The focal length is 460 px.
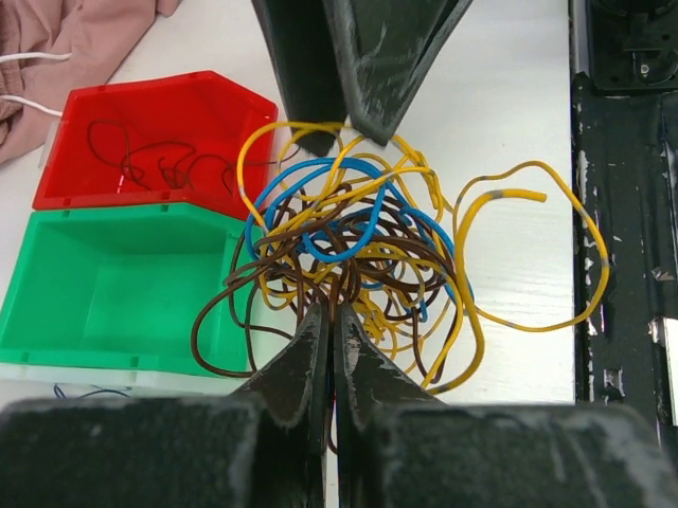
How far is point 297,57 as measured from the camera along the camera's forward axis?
0.487 ft

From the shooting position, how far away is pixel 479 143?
1.272ft

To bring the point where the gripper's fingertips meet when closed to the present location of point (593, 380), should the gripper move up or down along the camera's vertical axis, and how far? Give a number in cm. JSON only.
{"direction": "down", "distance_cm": 6.7}

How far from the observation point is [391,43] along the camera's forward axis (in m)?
0.12

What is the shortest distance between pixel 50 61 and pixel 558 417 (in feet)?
2.00

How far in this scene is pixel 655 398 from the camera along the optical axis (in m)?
0.30

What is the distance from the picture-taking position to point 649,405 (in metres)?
0.29

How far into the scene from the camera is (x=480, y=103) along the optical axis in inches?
15.78

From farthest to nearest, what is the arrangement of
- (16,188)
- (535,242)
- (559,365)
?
(16,188)
(535,242)
(559,365)

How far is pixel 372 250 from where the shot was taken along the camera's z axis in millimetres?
157

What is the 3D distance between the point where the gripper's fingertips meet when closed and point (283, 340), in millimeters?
226

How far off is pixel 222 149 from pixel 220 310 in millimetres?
176

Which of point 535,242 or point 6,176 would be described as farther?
point 6,176

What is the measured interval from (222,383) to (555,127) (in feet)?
1.09

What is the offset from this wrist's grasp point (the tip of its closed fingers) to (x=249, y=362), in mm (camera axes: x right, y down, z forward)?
(-68, 66, 208)

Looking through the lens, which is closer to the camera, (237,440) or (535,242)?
(237,440)

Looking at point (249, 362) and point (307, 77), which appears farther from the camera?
point (249, 362)

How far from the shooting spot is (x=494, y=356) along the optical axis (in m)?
0.33

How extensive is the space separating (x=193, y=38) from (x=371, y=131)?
47.0 centimetres

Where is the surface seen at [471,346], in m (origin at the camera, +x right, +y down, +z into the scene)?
(0.096, 0.067, 0.332)

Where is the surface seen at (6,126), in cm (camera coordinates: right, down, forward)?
(-35.4, -13.6, 48.3)

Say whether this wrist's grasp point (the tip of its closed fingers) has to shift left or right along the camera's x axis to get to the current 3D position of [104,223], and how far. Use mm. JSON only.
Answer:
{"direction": "left", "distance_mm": 181}

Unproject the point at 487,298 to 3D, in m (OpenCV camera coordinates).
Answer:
(0.111, 0.034, 0.342)

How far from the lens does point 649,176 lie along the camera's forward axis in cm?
34.5

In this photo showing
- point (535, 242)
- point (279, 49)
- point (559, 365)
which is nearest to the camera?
point (279, 49)

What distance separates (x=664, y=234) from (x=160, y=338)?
401 millimetres

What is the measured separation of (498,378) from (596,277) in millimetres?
103
